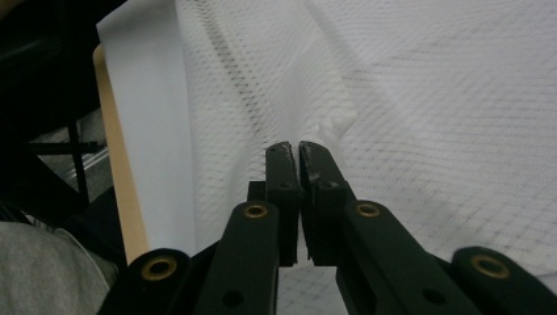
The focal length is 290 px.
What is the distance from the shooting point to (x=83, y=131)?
1.405 m

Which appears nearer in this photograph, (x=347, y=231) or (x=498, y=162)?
(x=347, y=231)

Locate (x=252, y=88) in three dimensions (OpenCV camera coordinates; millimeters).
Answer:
(-18, -50, 208)

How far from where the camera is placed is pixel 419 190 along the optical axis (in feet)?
0.509

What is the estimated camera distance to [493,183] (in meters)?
0.146

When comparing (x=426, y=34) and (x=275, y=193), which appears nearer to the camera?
(x=275, y=193)

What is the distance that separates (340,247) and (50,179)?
449mm

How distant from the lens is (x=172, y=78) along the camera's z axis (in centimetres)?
27.7

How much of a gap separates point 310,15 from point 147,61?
0.181 metres

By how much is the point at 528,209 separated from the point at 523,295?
0.377ft

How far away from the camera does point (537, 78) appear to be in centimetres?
16.6

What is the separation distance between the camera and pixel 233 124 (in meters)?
0.189

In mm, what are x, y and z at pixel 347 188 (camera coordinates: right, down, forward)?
(20, 9, 83)

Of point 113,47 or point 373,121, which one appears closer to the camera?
point 373,121

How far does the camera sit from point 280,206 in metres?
0.080

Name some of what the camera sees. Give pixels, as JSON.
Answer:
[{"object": "mesh cloth", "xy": [427, 99]}]

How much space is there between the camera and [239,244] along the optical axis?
6.1cm

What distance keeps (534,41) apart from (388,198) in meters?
0.138
